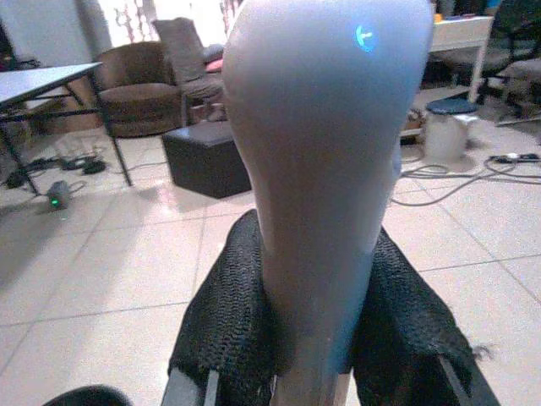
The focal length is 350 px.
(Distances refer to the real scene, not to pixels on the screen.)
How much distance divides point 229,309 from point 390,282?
3.0 centimetres

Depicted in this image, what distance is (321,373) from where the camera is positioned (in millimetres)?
69

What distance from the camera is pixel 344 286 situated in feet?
0.19

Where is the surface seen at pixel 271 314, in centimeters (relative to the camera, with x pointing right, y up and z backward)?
(0.0, -2.0, -6.4)

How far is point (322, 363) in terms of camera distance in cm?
6.7

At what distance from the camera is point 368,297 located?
65 millimetres

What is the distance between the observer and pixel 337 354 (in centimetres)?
6.7

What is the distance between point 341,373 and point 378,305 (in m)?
0.02

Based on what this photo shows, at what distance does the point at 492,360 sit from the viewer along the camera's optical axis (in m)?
0.83

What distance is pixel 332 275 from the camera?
0.181ft

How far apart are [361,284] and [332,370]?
22 mm

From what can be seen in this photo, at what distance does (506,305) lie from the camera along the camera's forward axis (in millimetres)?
951

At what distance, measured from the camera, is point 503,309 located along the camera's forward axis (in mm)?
941

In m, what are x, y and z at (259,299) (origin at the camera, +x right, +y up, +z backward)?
(-0.002, -0.016, -0.061)

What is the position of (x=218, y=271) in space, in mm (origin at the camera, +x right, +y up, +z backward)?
(-11, -13, -67)

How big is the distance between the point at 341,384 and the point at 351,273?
0.113 feet
